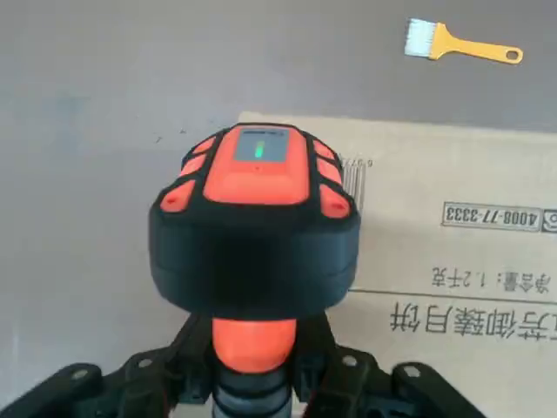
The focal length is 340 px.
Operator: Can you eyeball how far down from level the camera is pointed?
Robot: 84 degrees
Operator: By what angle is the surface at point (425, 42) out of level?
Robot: 1 degree
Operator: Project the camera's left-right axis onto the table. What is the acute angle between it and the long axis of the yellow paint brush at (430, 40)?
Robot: 11 degrees
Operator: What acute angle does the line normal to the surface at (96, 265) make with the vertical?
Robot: 0 degrees
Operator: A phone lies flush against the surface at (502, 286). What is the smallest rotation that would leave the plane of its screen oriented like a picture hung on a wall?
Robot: 89 degrees
